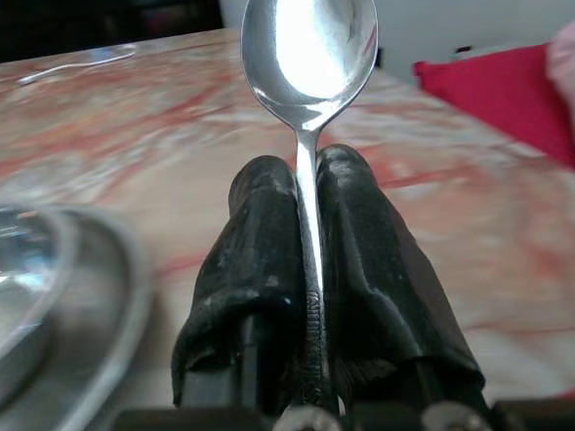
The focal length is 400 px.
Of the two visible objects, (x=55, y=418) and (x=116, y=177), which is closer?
(x=55, y=418)

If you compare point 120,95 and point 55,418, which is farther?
point 120,95

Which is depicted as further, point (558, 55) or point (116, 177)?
point (558, 55)

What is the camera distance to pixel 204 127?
422mm

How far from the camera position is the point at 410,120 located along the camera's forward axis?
0.39 meters

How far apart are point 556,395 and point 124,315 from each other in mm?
184

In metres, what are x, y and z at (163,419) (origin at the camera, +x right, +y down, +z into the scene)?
(-0.017, 0.028, 0.055)

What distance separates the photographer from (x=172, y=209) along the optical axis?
0.982 ft

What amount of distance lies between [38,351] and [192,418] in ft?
0.46

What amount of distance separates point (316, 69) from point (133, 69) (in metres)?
0.63

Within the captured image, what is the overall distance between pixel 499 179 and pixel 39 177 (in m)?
0.39

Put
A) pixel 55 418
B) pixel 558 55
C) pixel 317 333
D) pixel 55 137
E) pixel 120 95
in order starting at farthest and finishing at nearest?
pixel 558 55, pixel 120 95, pixel 55 137, pixel 55 418, pixel 317 333

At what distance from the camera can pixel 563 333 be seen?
0.18 metres

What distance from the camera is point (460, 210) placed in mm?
266

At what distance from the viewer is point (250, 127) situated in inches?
16.16

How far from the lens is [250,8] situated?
119mm

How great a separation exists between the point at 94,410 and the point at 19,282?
9.8 cm

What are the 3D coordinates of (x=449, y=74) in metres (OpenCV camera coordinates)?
(0.338, -0.295, 0.820)

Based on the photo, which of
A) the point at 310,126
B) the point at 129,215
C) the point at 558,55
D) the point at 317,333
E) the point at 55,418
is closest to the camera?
the point at 317,333

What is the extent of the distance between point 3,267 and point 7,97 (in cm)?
49.3

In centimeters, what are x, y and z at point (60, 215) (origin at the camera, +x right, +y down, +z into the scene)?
(-12.1, 0.0, 21.1)

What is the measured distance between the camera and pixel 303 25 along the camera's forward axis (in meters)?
0.12

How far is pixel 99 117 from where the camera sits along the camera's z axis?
477mm
